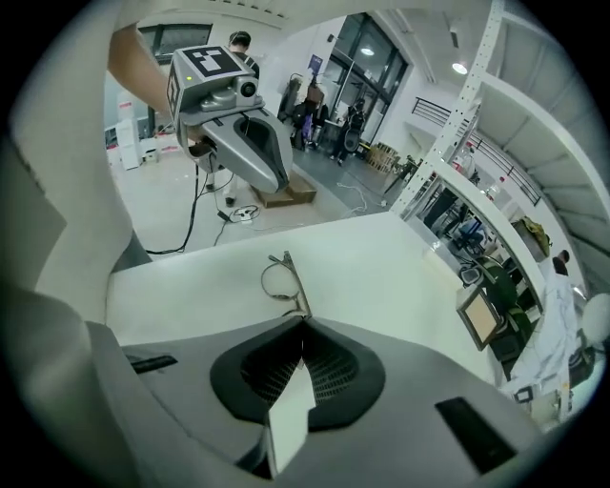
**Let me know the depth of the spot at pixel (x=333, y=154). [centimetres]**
It's about 296.7 cm away.

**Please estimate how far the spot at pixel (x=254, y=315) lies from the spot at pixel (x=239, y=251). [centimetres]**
They're about 9.6 cm apart.

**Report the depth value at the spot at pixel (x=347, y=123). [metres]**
About 2.473 m.

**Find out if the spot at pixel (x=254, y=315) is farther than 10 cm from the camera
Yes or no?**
Yes.

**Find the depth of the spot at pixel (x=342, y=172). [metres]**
Maybe 2.465 m.

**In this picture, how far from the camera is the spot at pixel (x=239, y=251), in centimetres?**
Estimated at 20.4 cm.

